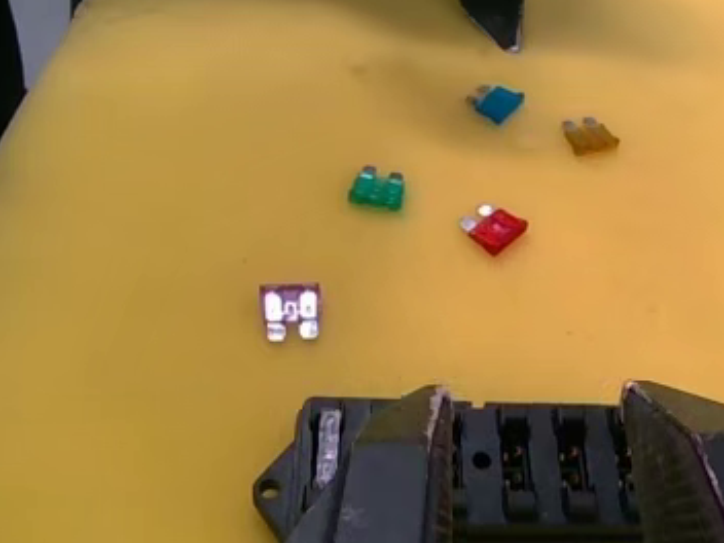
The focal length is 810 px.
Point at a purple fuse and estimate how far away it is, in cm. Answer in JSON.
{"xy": [286, 303], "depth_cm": 24.1}
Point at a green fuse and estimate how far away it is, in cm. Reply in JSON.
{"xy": [373, 190], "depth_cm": 27.2}
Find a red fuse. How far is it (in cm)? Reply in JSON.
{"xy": [492, 229], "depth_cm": 27.1}
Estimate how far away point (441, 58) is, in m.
0.322
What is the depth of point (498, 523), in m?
0.186
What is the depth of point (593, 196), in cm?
29.1
